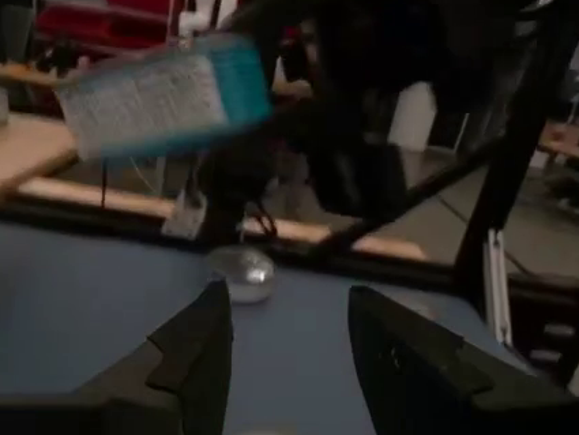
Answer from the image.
- How far away does the surface at x=421, y=143 sit from the point where this was shot?
- around 4582 mm
- Depth estimate for the surface at x=517, y=364, please.
- around 515 mm
- Does the surface at x=529, y=201 sit beyond the 3300 mm mark from the camera? True or false?
- true
- Estimate depth: the surface at x=132, y=359.
- around 65 mm
- How far back from the lens is the surface at x=196, y=310?
- around 87 mm
- checking depth order, the surface at x=89, y=25 or the surface at x=421, y=434 nearer the camera?
- the surface at x=421, y=434
- need distance the surface at x=196, y=310 to the surface at x=89, y=25
- around 3819 mm
